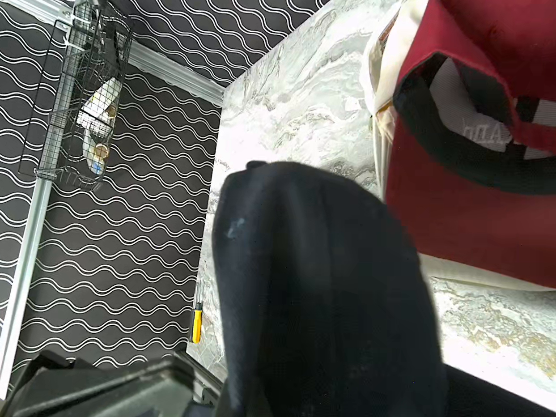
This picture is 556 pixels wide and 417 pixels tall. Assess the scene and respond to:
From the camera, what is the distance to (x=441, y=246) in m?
0.291

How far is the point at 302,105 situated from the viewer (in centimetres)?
59.2

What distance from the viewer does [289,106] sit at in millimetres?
623

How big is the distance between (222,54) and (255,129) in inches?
9.71

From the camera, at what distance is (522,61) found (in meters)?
0.251

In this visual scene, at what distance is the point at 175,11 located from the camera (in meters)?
0.687

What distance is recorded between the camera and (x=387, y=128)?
27.8 cm

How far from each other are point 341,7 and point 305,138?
0.220 metres

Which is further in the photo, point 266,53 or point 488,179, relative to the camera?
point 266,53

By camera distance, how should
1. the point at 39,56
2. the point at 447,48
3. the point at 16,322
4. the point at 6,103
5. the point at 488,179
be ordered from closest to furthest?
the point at 447,48 → the point at 488,179 → the point at 16,322 → the point at 6,103 → the point at 39,56

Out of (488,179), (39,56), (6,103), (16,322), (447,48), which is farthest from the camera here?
(39,56)

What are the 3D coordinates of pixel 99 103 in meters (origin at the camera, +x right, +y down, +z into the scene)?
(-0.384, -0.210, 0.616)

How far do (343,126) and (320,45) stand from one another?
0.187 m

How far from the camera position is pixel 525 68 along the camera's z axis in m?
0.254

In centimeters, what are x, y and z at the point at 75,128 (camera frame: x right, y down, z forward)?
(-48.3, -17.8, 67.3)

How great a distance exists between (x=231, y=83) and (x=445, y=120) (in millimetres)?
751

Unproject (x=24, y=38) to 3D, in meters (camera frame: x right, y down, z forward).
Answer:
(-0.578, -0.361, 0.638)

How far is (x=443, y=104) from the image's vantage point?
0.870ft

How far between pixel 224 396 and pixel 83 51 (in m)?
0.857

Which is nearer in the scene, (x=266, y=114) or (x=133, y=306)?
(x=266, y=114)

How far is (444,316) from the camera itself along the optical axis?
33.1 cm

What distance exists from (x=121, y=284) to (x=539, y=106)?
804 millimetres

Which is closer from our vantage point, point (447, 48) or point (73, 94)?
point (447, 48)
